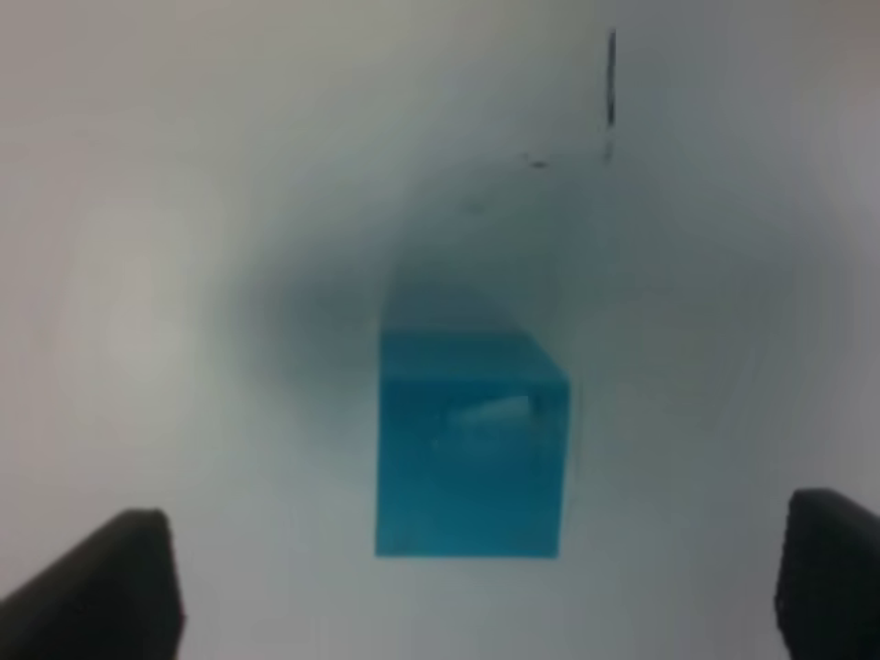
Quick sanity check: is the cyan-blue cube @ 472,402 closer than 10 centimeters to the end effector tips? yes
